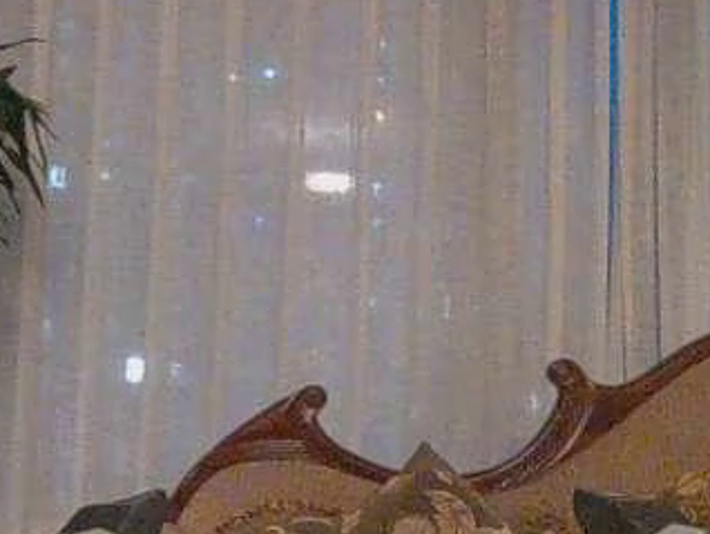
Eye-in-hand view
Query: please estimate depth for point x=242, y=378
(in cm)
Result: ~253.4 centimeters
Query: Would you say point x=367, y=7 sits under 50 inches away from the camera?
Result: no
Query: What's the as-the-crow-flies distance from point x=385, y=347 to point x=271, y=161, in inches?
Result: ~24.9 inches
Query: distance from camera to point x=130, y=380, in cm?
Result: ~250.8 centimeters
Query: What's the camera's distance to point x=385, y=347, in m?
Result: ~2.562 meters
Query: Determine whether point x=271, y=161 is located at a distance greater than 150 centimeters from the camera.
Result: yes
